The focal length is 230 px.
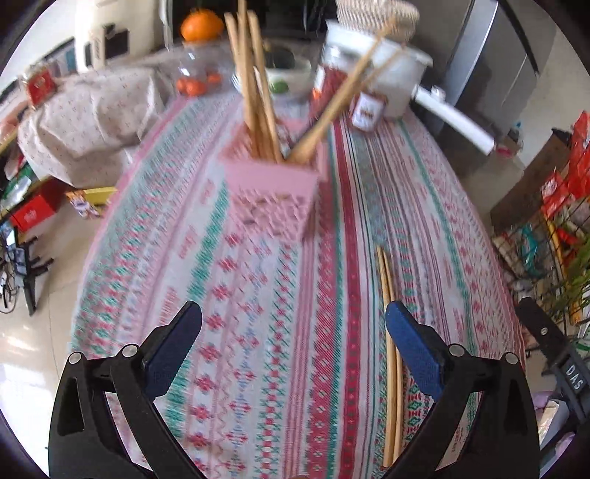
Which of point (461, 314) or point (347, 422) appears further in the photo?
point (461, 314)

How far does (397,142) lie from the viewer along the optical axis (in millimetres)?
380

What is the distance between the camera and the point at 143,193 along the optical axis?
0.240 meters

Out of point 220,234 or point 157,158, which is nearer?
point 220,234

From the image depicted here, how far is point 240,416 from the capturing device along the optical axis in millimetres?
141

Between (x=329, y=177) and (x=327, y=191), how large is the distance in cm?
2.7

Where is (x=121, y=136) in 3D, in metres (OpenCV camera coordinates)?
(-0.463, -0.280, 0.427)

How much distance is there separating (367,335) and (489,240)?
0.296 metres

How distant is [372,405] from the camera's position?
15.4 cm

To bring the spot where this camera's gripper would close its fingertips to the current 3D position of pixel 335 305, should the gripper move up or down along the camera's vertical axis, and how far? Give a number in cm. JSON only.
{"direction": "down", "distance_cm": 2.6}

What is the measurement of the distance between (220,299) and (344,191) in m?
0.199

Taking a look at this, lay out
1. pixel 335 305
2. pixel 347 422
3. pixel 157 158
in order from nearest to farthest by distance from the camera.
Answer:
pixel 347 422 → pixel 335 305 → pixel 157 158

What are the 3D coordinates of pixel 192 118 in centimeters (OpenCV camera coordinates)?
(-17.9, -21.3, 32.8)

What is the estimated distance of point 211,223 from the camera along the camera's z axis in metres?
0.233

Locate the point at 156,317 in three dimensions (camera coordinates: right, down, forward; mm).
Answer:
(-126, 70, 172)

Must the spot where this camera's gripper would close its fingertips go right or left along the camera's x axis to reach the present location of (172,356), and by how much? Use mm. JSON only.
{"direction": "left", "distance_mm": 49}

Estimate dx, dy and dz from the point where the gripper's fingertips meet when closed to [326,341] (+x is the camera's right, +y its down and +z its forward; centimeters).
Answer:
(2.9, 5.5, 5.5)

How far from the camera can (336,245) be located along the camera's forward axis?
0.240 meters

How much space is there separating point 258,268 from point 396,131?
405 mm

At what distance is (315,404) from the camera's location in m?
0.154

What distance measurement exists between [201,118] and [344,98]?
0.296 m

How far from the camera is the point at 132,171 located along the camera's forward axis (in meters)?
0.255

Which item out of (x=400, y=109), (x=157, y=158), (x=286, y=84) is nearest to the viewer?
(x=157, y=158)

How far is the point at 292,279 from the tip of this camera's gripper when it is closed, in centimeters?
8.3

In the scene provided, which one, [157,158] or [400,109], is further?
[400,109]

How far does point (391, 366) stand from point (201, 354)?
169mm

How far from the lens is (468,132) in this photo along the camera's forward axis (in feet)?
1.053
